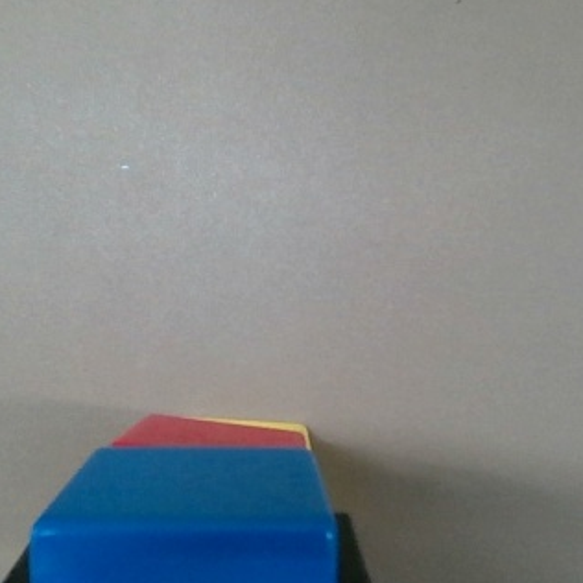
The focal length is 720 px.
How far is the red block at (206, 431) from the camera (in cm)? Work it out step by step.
Real size ≈ 5.8 cm
Endpoints: (128, 431), (298, 433)
Size in the image = √((298 - 128)² + (433 - 431)²) = 170 px
Distance from the camera = focal length × real size / size in the image = 720 × 5.8 / 170 = 24.6 cm
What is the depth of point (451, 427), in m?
0.261
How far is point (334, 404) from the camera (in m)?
0.263
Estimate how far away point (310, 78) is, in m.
0.267
